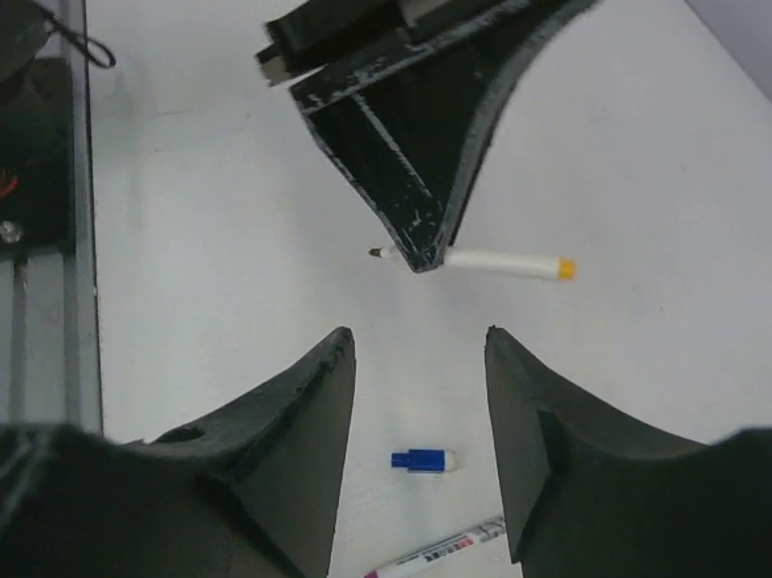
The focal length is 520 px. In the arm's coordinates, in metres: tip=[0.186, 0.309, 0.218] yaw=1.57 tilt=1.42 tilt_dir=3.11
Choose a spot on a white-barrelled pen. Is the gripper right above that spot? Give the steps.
White-barrelled pen: at (543, 267)
Where the gripper would land: (361, 468)
Offset right in the picture ≈ 0.051 m
Offset up in the picture ≈ 0.042 m
Picture right, in the arm's axes = (cos(yaw), sin(yaw)) = (cos(1.57), sin(1.57)) = (0.001, 1.000)
Picture up, in the arm's axes = (-sin(yaw), cos(yaw)) = (-1.000, 0.001)
Move = offset right × picture right + offset up × picture up = 0.051 × (0.001, 1.000) + 0.042 × (-1.000, 0.001) = (-0.042, 0.051) m
Goal = tip + move = (0.186, 0.309) + (-0.042, 0.051) = (0.144, 0.360) m
Distance to move = √((-0.042)² + 0.051²) = 0.066 m
Lined up (within 0.02 m)? 0.066 ≥ 0.02, so no
